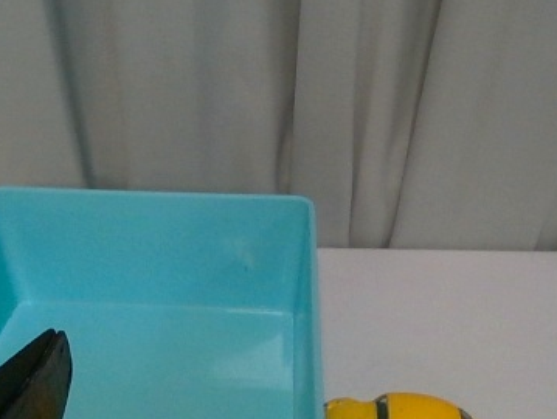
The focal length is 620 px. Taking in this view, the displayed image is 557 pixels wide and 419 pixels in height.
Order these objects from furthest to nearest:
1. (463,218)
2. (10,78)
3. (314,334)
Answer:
(463,218) → (10,78) → (314,334)

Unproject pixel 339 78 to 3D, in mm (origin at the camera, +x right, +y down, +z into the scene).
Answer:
(44, -96, 452)

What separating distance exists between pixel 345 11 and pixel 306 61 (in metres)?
0.046

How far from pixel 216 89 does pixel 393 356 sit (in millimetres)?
238

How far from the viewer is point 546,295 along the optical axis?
1.694 feet

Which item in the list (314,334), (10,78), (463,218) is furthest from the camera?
(463,218)

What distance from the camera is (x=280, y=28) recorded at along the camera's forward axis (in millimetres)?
453

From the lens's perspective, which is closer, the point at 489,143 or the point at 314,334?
the point at 314,334

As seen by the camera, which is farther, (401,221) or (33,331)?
(401,221)

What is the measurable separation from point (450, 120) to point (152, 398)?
29.9 cm

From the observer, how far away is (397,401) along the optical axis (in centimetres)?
35.9

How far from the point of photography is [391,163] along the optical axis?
0.519 metres

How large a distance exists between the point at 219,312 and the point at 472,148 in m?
0.238

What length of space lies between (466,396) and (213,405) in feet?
0.559

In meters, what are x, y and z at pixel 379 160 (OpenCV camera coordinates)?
(0.082, -0.040, 0.511)

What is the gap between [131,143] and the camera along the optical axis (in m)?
0.492

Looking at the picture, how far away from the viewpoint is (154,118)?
0.479m

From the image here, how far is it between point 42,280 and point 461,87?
0.349m

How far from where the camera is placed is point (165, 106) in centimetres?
47.3

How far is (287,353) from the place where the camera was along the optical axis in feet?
1.453

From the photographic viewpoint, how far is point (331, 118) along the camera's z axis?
0.475 meters

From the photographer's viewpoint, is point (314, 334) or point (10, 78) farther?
point (10, 78)

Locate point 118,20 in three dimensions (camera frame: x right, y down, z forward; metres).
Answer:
(-0.114, -0.134, 0.434)
